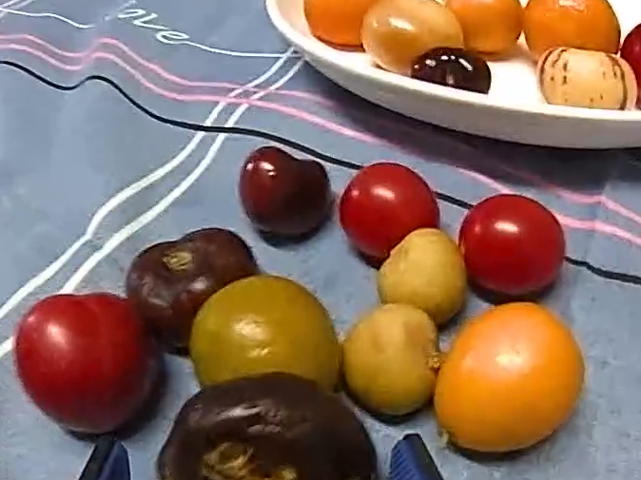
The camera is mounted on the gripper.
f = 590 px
With one ping from a sonar on the camera, would it pick up the echo off the dark fruit at pixel (282,192) after the one off the orange at pixel (510,376)?
[1] no
[2] yes
2
Which side edge of the image is the bright red tomato at pixel (510,235) close to, left or right?
[1] right
[2] left
1
With x increasing toward the image's left edge, which of the dark fruit at pixel (282,192) or the orange at pixel (510,376) has the smaller x?
[1] the orange
[2] the dark fruit
1
To drag a selection box from the center of the orange at pixel (510,376) to the center of the dark fruit at pixel (282,192) in top-origin pixel coordinates, would the y displacement be negative or positive?
[1] positive
[2] negative
2
Should I tell a person facing the camera to turn to their left from the bright red tomato at pixel (510,235) to find the dark fruit at pixel (282,192)?
[1] yes
[2] no
2
To keep the part of the white oval plate at pixel (515,115) in view, which half of the photo should you cover, the right or left?
[1] left
[2] right
1
